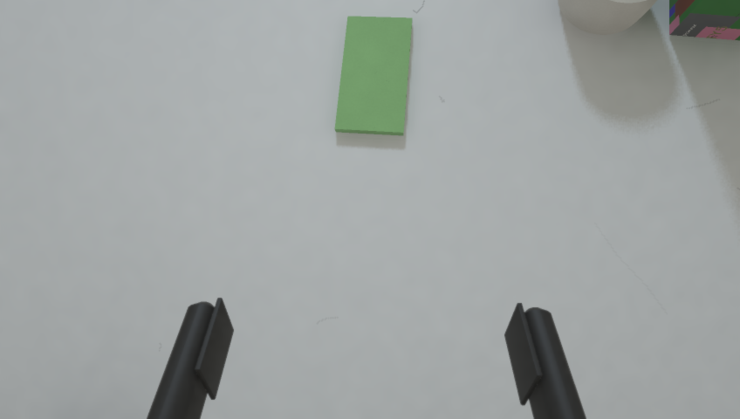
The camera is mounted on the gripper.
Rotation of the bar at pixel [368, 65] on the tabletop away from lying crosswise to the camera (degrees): 85
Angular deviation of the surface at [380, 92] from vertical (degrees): 90
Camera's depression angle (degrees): 76
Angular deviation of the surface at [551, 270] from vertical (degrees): 90
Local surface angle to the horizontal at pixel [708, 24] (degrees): 90
